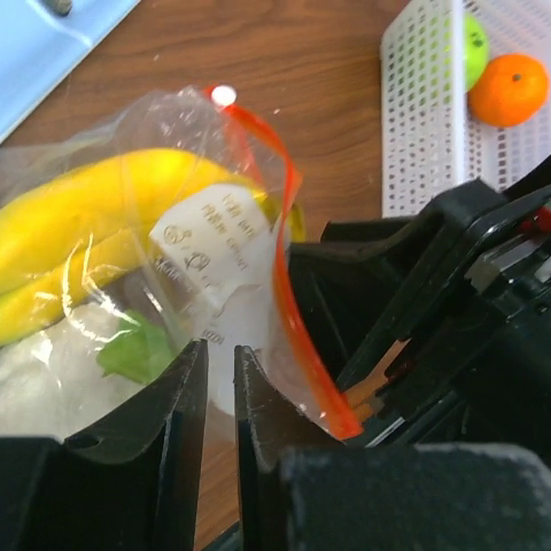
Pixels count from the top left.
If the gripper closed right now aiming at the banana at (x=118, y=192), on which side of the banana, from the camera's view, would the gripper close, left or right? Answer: right
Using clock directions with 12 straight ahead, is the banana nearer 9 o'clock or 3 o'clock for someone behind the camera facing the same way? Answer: 9 o'clock
